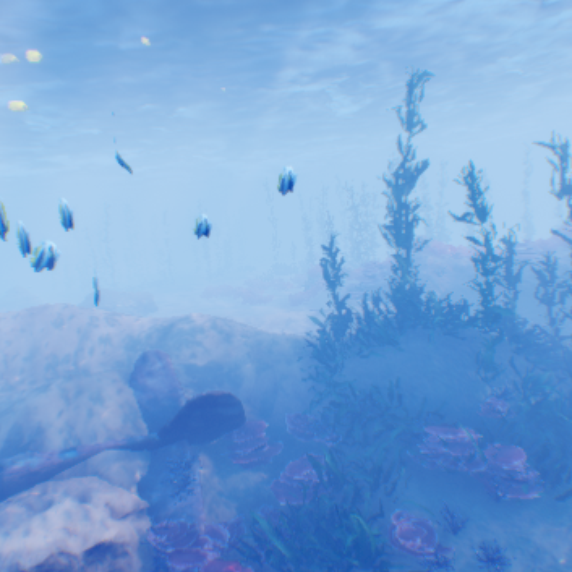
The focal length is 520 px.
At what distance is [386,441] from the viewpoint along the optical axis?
12.1 meters

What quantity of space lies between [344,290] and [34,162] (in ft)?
115

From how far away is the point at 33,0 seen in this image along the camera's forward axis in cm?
1545

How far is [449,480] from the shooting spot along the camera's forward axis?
11024 millimetres

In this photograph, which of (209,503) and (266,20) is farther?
(266,20)

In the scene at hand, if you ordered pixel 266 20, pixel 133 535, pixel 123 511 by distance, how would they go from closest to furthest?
pixel 133 535 → pixel 123 511 → pixel 266 20

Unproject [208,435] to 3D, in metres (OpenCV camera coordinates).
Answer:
(-1.84, 3.48, 12.09)

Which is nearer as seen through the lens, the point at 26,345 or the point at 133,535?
the point at 133,535

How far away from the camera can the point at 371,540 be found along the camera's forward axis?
8899 mm

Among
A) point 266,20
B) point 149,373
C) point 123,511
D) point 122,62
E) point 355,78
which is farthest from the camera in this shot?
point 355,78

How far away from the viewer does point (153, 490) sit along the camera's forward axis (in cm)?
1070

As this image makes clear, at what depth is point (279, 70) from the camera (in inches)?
1026

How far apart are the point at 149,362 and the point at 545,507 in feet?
30.2

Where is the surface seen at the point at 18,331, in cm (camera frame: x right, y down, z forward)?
(-864, 146, 1648)

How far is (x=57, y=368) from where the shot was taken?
51.3 feet

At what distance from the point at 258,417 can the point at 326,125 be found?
36102mm

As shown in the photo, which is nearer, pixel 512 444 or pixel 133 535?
pixel 133 535

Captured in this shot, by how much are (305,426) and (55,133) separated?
31659 millimetres

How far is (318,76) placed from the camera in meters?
28.2

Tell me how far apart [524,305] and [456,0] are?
40.0 feet

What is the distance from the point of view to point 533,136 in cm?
7436

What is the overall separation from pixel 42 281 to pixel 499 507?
58.2m

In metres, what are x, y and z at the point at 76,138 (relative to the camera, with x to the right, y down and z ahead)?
(-15.80, -11.10, 38.51)
